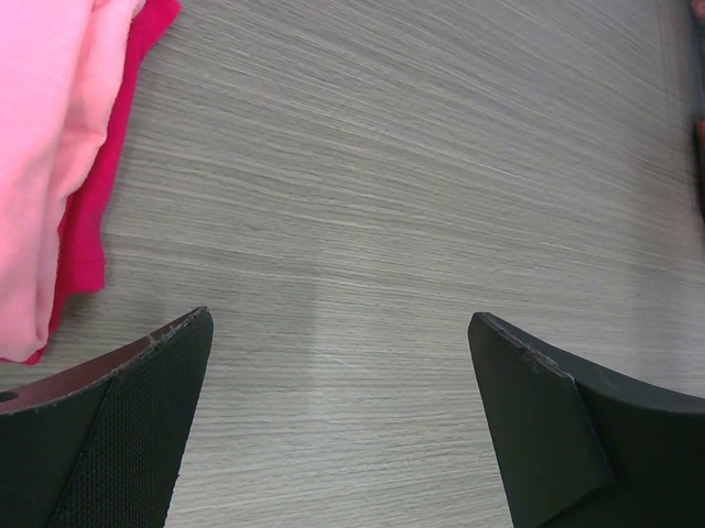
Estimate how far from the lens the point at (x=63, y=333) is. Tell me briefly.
Roughly 7.4 inches.
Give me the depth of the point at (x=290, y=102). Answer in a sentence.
It's about 10.2 inches away.
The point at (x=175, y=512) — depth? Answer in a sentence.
It's about 7.9 inches away.
